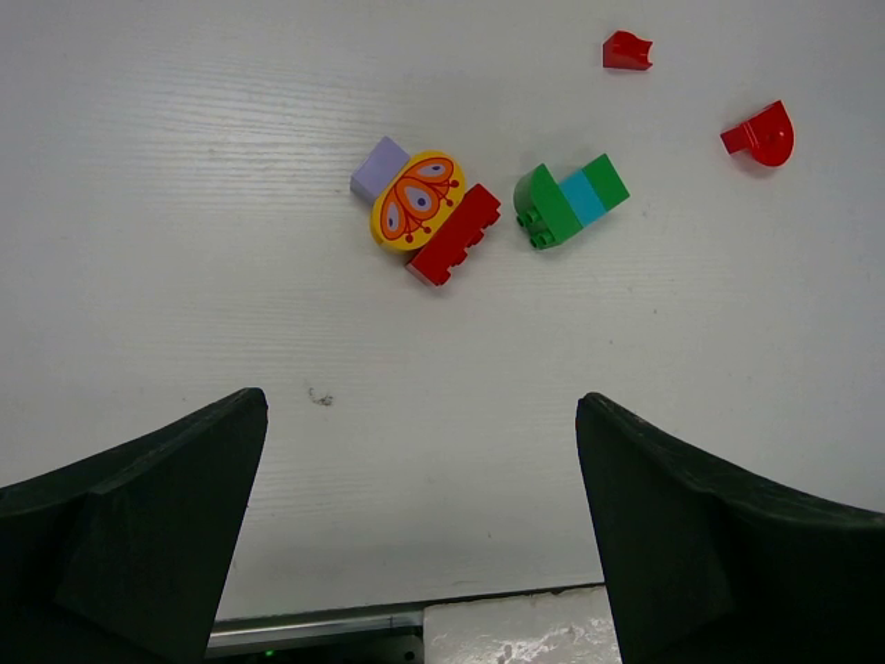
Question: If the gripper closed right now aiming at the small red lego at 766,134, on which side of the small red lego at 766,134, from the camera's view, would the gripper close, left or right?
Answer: Left.

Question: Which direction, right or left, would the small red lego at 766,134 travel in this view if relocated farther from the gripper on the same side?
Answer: Right.

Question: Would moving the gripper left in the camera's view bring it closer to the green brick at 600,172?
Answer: No.

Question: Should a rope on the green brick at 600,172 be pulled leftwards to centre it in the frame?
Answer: Yes.

